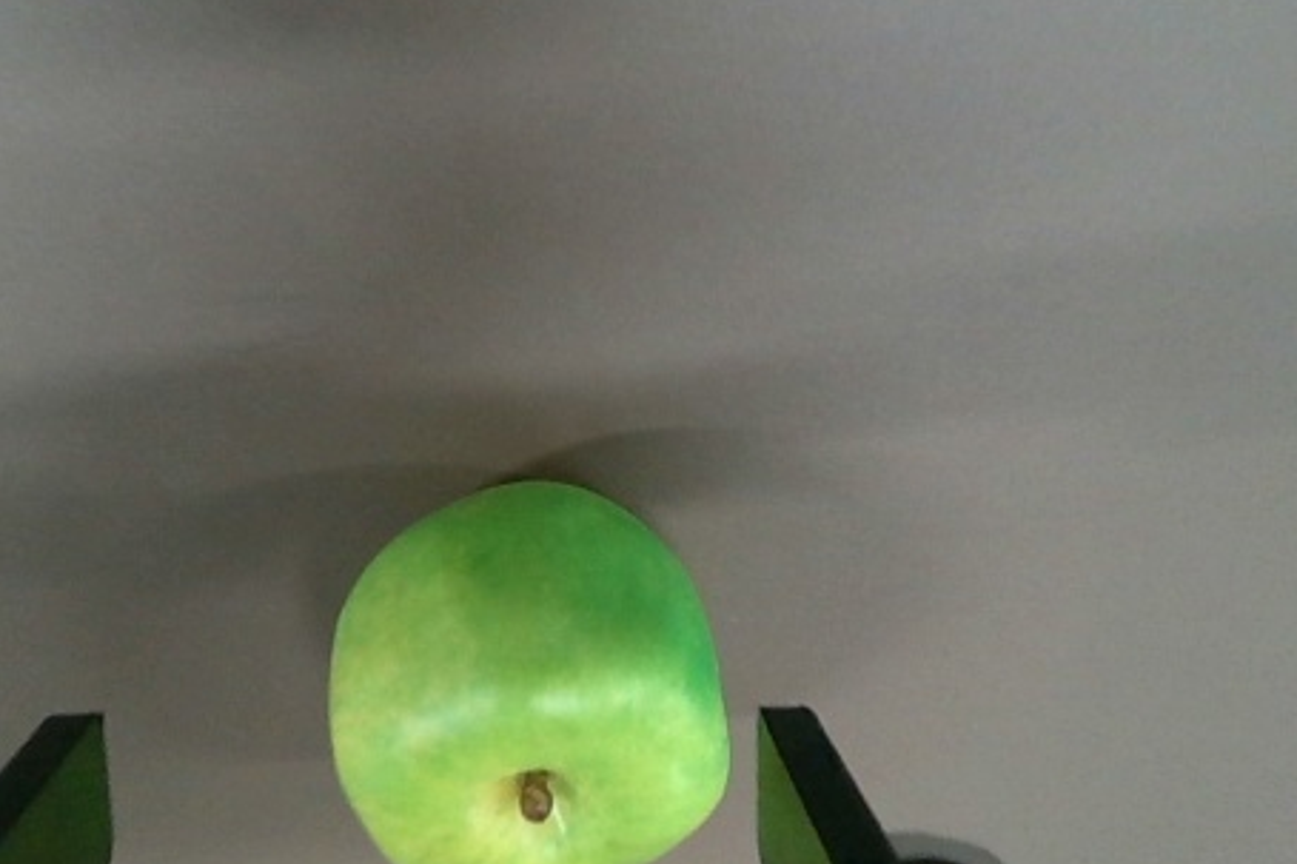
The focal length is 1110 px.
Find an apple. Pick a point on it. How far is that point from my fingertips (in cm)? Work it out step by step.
Where the fingertips would meet: at (433, 731), depth ≈ 16.4 cm
Apple: at (528, 688), depth ≈ 19.5 cm
Forward = object depth - fingertip depth = 19.5 - 16.4 = 3.1 cm
Right of the fingertips ≈ 1.5 cm
Down from the fingertips ≈ 0.4 cm
Distance = √(forward² + right² + down²) = √(3.1² + 1.5² + 0.4²) = 3.5 cm
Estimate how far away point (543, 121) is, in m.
0.216
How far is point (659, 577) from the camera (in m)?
0.219
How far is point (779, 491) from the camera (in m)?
0.247
